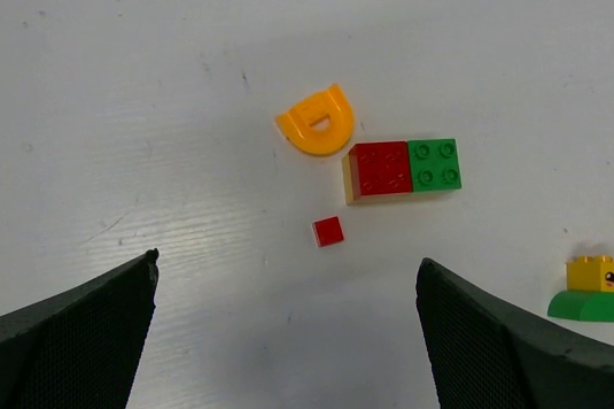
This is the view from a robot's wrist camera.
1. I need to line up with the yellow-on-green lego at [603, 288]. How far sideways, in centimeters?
right: 19.8 centimeters
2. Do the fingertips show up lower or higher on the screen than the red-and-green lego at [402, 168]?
lower
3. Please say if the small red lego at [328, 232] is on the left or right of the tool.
right
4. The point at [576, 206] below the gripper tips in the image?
no
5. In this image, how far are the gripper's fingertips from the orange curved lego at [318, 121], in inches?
6.8 inches
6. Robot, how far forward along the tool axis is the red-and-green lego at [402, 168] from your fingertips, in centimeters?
11.1 centimeters
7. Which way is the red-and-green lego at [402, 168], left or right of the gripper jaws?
right
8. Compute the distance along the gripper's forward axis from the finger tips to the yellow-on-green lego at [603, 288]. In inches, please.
2.5 inches
